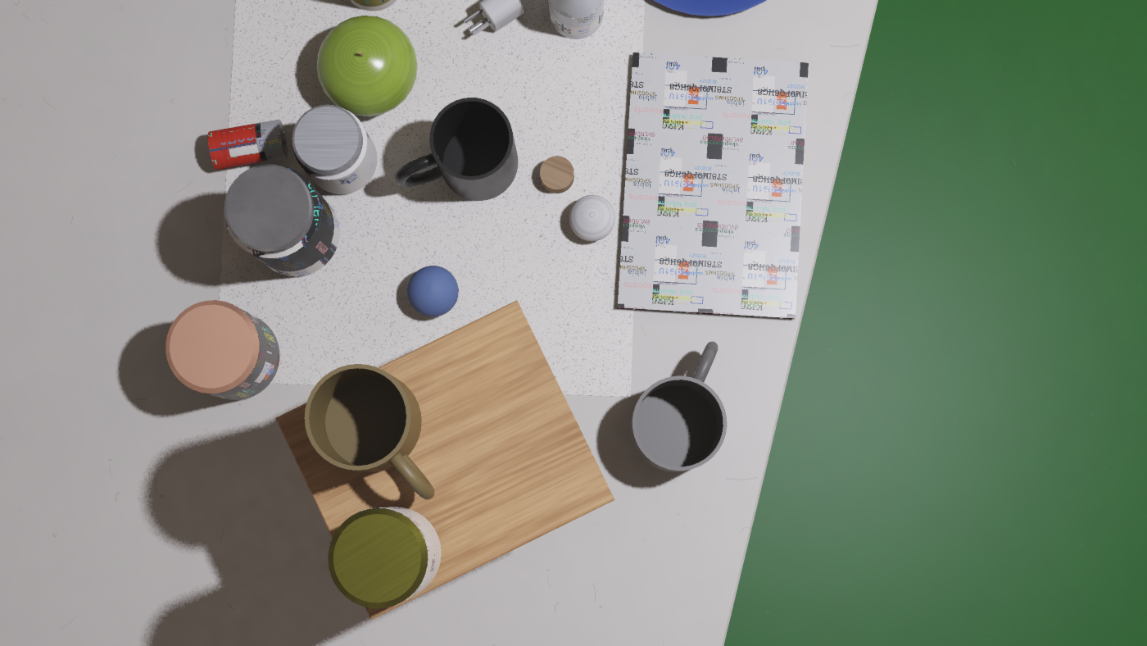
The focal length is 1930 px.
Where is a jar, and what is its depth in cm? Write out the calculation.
Location: (281, 220)
Opposite edges: (249, 252), (314, 188)
Apparent size = √((314 - 249)² + (252 - 188)²) = 91 px
Real size ≈ 7.1 cm
Distance from the camera = focal length · real size / apparent size = 1930 · 7.1 / 91 = 150.6 cm
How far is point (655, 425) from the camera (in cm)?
161.3
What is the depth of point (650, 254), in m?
1.618
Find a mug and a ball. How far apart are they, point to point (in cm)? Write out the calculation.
Mug: at (467, 152), depth ≈ 163.4 cm
Ball: at (432, 291), depth ≈ 158.5 cm
Gap in the image plane ≈ 12.2 cm
Depth gap = 163.4 - 158.5 = 4.9 cm
Total distance = √(gap in the image plane² + depth gap²) = √(12.2² + 4.9²) = 13.1 cm
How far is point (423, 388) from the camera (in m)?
1.399
